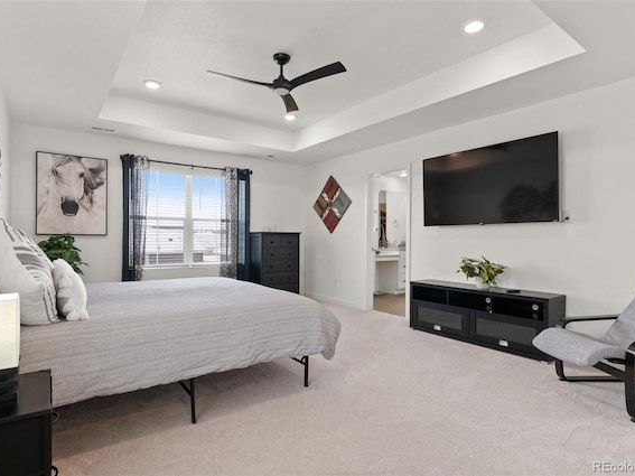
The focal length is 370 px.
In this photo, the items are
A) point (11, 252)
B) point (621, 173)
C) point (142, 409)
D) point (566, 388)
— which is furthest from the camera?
point (621, 173)

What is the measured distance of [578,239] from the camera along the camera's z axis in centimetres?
360

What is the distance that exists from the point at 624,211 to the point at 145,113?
198 inches

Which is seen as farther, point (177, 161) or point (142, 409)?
point (177, 161)

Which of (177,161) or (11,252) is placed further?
(177,161)

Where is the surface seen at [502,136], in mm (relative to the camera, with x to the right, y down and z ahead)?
(2004, -1106, 4123)

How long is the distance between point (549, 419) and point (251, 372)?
2.08 metres

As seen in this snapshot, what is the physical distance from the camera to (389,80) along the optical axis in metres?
3.88

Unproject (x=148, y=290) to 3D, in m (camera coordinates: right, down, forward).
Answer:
(-1.44, 0.45, 3.13)

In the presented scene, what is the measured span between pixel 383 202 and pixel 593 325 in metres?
4.63

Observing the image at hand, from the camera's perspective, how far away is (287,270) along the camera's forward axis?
608cm

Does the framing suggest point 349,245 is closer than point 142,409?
No

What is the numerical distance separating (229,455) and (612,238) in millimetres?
3583

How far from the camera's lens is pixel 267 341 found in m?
2.53

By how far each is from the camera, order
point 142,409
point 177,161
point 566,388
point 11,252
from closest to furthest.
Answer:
point 11,252
point 142,409
point 566,388
point 177,161

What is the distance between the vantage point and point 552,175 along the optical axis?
363 centimetres

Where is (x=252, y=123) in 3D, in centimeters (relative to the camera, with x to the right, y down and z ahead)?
(-93, -164, 533)

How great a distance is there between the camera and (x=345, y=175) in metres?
6.14

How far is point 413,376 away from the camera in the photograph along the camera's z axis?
9.89ft

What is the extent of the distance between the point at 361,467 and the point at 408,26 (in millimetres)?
2990

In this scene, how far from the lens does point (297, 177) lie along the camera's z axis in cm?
687

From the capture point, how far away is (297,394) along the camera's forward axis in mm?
2631

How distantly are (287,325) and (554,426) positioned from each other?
173 cm
